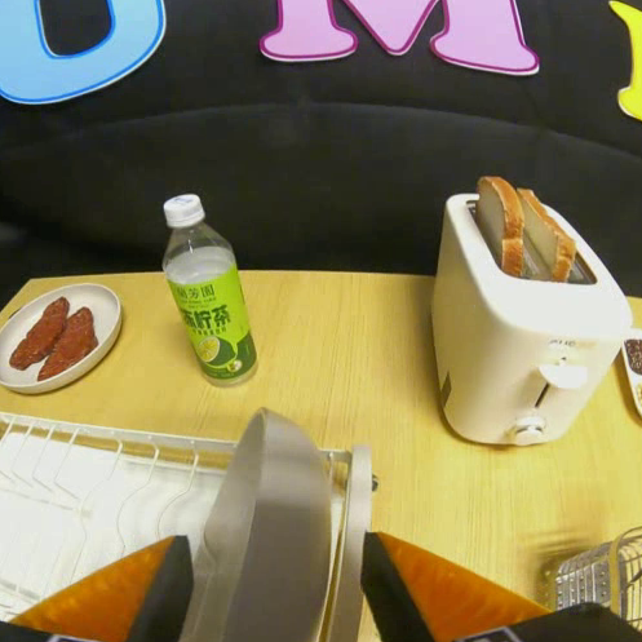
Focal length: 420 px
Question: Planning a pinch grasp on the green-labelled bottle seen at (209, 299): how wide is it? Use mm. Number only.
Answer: 57

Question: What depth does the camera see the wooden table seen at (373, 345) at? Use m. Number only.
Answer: 0.447

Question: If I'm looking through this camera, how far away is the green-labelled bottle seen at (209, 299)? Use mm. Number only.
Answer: 338

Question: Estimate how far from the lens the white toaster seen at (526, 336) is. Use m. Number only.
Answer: 0.236

